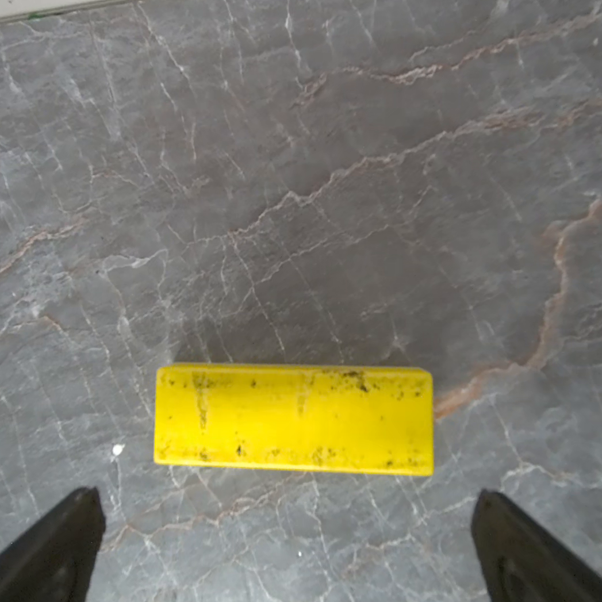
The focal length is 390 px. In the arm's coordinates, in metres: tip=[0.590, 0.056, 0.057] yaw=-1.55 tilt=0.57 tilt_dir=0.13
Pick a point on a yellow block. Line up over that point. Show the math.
Yellow block: pixel (238, 415)
Where the gripper would land: (301, 468)
Offset right in the image ≈ -0.021 m
Offset up in the image ≈ 0.015 m
Image right, in the arm's axes = (cos(yaw), sin(yaw)) = (cos(-1.55), sin(-1.55)) = (0.021, -1.000)
Image up, in the arm's axes = (-sin(yaw), cos(yaw)) = (1.000, 0.021)
Move = offset right × image right + offset up × image up = -0.021 × (0.021, -1.000) + 0.015 × (1.000, 0.021) = (0.015, 0.021) m
Goal = tip + move = (0.590, 0.056) + (0.015, 0.021) = (0.605, 0.077) m
Distance to move = √(0.015² + 0.021²) = 0.026 m
Already lined up (within 0.02 m)? 0.026 ≥ 0.02, so no
